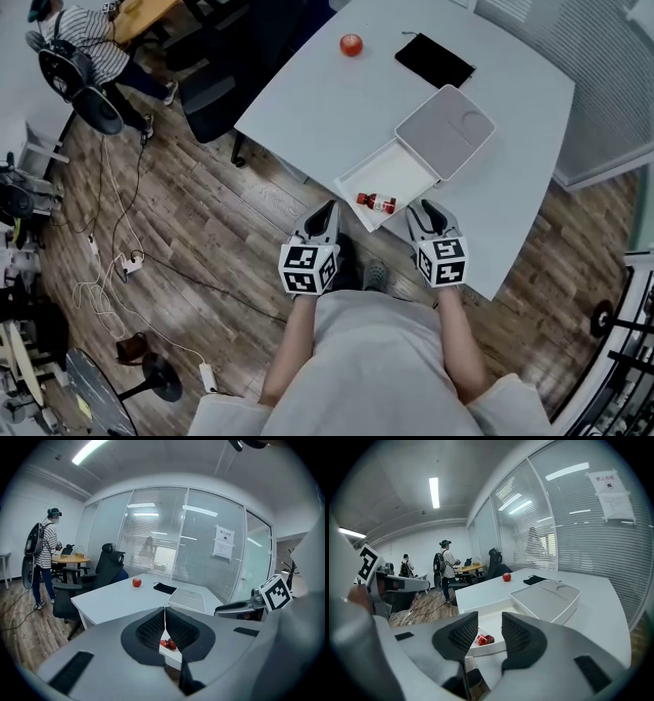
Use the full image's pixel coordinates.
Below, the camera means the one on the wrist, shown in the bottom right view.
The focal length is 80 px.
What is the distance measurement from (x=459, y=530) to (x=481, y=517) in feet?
4.729

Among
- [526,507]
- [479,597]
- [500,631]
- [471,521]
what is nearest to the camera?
[500,631]

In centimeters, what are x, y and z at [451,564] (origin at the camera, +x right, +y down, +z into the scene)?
(-86.6, -15.7, 156.4)

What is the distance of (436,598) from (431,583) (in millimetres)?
1042

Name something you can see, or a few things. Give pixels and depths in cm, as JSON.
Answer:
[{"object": "bottle", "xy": [483, 638], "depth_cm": 16.4}]

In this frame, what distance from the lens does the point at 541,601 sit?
231mm

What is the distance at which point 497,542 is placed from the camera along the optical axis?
1.481 meters

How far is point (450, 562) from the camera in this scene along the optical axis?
60.30 inches

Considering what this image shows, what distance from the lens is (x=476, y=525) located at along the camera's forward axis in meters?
2.141

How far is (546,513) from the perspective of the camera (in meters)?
0.627

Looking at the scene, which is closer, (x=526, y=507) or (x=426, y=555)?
(x=526, y=507)

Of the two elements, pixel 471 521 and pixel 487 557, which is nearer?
pixel 487 557

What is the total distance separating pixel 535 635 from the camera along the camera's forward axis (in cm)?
5.1

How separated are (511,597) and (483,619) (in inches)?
5.64

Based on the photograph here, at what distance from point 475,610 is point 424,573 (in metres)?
3.293

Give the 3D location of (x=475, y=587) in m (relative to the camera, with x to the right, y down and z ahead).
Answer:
(-0.143, 0.131, 0.651)

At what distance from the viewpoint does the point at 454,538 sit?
2.771 meters

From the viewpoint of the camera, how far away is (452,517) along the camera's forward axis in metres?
2.533
